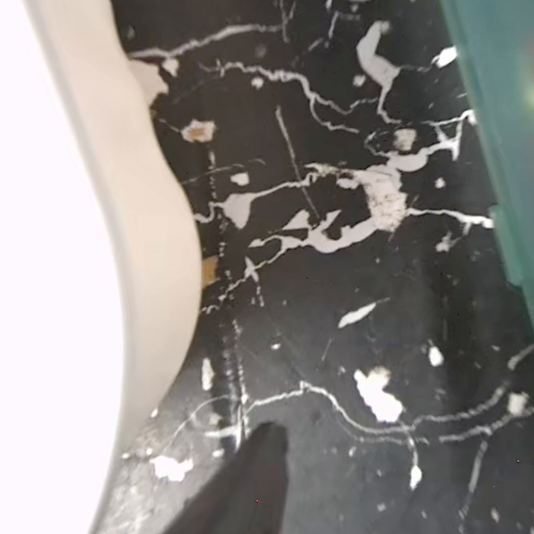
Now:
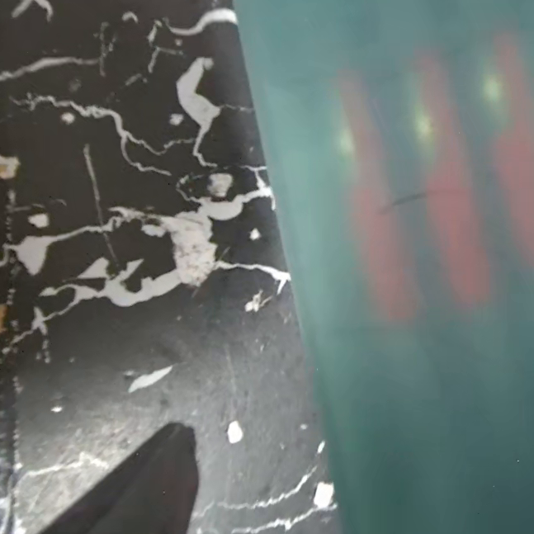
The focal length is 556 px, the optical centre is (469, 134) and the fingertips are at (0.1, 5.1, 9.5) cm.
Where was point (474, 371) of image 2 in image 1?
out of view
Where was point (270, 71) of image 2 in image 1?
[480, 31]
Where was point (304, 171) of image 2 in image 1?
[508, 121]
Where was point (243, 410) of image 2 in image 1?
[441, 337]
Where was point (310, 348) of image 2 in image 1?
[522, 273]
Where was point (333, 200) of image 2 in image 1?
[529, 146]
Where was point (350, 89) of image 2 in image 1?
out of view
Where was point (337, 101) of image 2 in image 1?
[527, 59]
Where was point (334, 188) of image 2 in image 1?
[528, 136]
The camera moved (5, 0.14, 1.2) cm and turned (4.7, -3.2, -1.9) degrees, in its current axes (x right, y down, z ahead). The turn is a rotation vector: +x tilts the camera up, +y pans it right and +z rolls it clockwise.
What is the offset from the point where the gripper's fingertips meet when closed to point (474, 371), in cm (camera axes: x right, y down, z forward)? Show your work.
Match in image 1: out of view, so can't triangulate
Depth by eye ≈ 10.6 cm
Right of the camera ≈ 0.1 cm
Down from the camera ≈ 4.2 cm
Offset = (right, down, depth) − fingertips = (0.1, 4.2, 10.6) − (0.1, 5.1, 9.5) = (0.0, -0.9, 1.1) cm
Between the fingers? maybe
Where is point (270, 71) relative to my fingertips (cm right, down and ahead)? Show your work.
Match in image 1: (480, 31)
Lens distortion: small
Without the rotation = (480, 31) rotated by (-4.7, 3.2, 1.9) degrees = (513, 78)
Shift in x = 513 − 270 = 243 px
Pixels from centre = 513 − 469 = 44 px
Depth = (focal length × move right − pixels from centre × move ahead) / shift = (556 × 5 − 44 × 1.2) / 243 = (2780 − 52.8) / 243 = 2727.2 / 243 = 11.2 cm
Right of the camera = (x − centre x) × depth / focal length = (270 − 469) × 11.2 / 556 = -4.0 cm
Down from the camera = (y − centre y) × depth / focal length = (71 − 134) × 11.2 / 556 = -1.3 cm
Offset = (right, down, depth) − fingertips = (-4.0, -1.3, 11.2) − (0.1, 5.1, 9.5) = (-4.1, -6.4, 1.7) cm
Between the fingers? no
